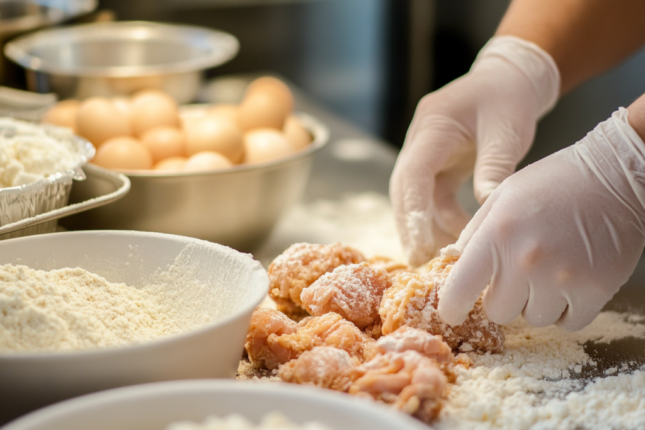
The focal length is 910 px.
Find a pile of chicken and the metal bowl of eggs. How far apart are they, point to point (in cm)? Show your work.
Pile of chicken: pixel (365, 328), depth ≈ 64.1 cm
Metal bowl of eggs: pixel (196, 162), depth ≈ 77.2 cm
Offset across the image ≈ 18.6 cm
Depth offset = 77.2 - 64.1 = 13.1 cm
Straight-line distance = √(offset across the image² + depth offset²) = √(18.6² + 13.1²) = 22.8 cm
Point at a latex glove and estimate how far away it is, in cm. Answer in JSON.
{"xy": [468, 140], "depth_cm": 75.3}
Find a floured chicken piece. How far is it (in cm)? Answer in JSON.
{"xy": [425, 314], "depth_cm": 61.7}
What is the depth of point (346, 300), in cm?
63.0
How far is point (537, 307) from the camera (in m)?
0.622
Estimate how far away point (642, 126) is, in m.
0.618
